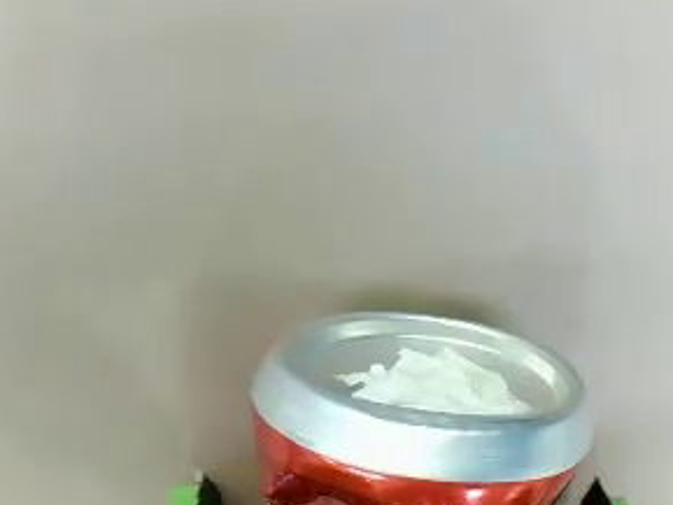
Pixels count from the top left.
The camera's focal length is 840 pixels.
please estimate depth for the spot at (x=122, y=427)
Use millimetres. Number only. 149
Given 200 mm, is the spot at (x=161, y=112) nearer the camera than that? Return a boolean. true
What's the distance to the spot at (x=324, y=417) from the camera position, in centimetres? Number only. 10.2
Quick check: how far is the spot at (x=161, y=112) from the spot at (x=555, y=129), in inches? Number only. 2.6
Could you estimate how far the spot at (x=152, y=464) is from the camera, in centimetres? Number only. 15.1
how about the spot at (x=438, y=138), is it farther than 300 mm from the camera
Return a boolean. false
